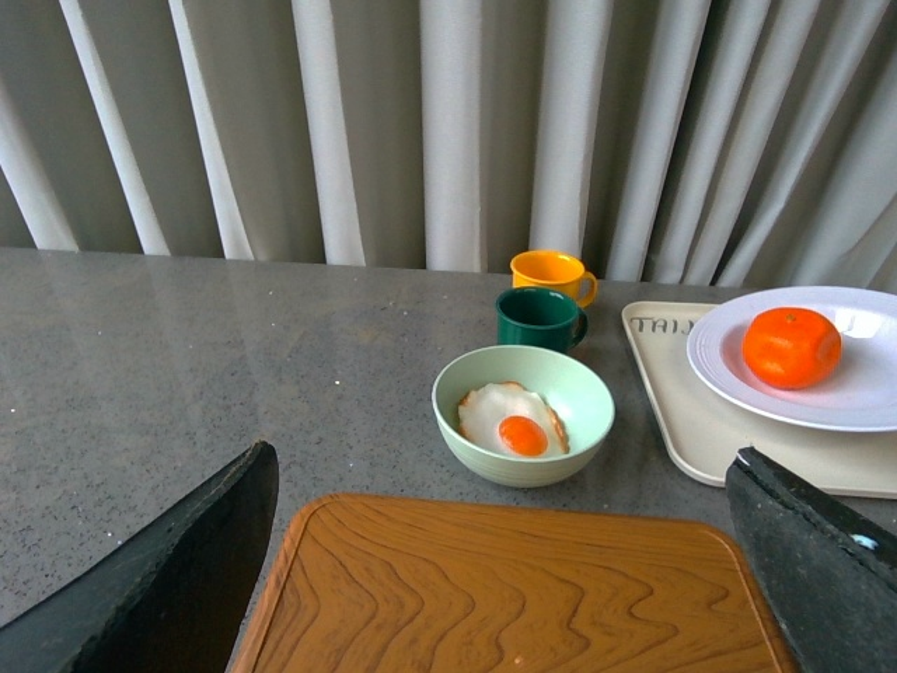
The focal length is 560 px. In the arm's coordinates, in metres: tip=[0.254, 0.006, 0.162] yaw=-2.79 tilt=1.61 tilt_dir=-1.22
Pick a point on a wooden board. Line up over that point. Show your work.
Wooden board: at (384, 582)
Where the gripper would land: below the image
Error right in the image ≈ -0.038 m
Error up in the image ≈ 0.143 m
Image right, in the arm's axes = (cos(yaw), sin(yaw)) = (cos(-2.79), sin(-2.79)) = (-0.939, -0.344)
Image up, in the arm's axes = (-sin(yaw), cos(yaw)) = (0.344, -0.939)
Move = error right × image right + error up × image up = -0.038 × (-0.939, -0.344) + 0.143 × (0.344, -0.939) = (0.085, -0.121) m
Goal = tip + move = (0.254, 0.006) + (0.085, -0.121) = (0.339, -0.115) m
Length of the move = √(0.085² + (-0.121)²) = 0.148 m
Lined up before moving (within 0.02 m)? 0.148 ≥ 0.02, so no
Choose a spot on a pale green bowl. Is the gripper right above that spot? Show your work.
Pale green bowl: at (575, 391)
Where the gripper would land: below the image
Error right in the image ≈ 0.098 m
Error up in the image ≈ 0.290 m
Image right, in the arm's axes = (cos(yaw), sin(yaw)) = (cos(-2.79), sin(-2.79)) = (-0.939, -0.344)
Image up, in the arm's axes = (-sin(yaw), cos(yaw)) = (0.344, -0.939)
Move = error right × image right + error up × image up = 0.098 × (-0.939, -0.344) + 0.290 × (0.344, -0.939) = (0.008, -0.306) m
Goal = tip + move = (0.254, 0.006) + (0.008, -0.306) = (0.262, -0.300) m
Length of the move = √(0.008² + (-0.306)²) = 0.306 m
Lined up (within 0.02 m)? 0.306 ≥ 0.02, so no
